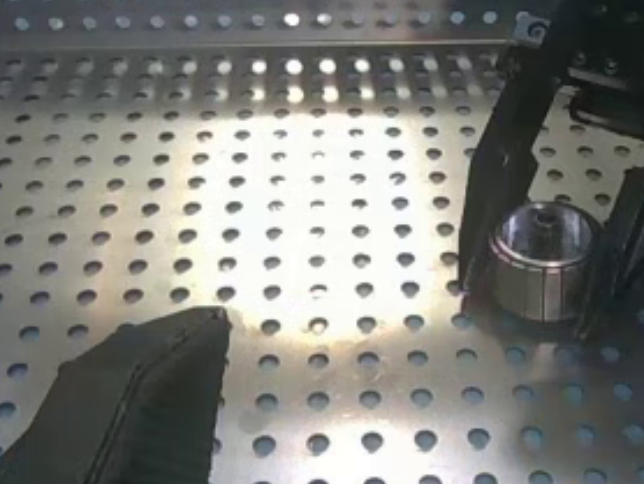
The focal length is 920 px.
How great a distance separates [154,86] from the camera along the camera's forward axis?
1.321 feet

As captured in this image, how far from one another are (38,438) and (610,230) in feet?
0.782

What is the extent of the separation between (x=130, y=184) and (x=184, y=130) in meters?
0.038

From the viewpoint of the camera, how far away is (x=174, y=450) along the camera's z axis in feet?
0.277

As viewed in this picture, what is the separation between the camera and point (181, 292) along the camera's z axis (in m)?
0.311

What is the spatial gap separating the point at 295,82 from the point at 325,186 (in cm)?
7.2

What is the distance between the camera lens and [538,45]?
29.4 cm

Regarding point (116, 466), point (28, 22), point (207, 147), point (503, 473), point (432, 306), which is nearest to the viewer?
point (116, 466)

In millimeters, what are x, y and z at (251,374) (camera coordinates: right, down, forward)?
(-21, 41, 280)

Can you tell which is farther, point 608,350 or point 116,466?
point 608,350

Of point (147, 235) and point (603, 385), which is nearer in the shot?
point (603, 385)

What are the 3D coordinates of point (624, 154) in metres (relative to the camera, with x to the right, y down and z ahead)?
(0.122, -0.035, 0.363)

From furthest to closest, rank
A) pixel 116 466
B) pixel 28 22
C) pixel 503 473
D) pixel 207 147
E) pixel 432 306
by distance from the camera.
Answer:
pixel 28 22 → pixel 207 147 → pixel 432 306 → pixel 503 473 → pixel 116 466

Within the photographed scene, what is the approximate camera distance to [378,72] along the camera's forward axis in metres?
0.403

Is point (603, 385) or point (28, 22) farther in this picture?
point (28, 22)

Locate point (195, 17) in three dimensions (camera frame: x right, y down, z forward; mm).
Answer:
(-58, -103, 429)

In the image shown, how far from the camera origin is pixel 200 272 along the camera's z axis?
313 millimetres

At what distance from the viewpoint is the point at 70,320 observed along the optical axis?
0.300 meters

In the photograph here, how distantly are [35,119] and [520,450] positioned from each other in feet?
0.808

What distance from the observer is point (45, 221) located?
33.9cm

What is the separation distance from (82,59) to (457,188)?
0.615 ft

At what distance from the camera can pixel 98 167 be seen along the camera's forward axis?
36.0 centimetres

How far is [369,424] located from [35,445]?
0.194 meters
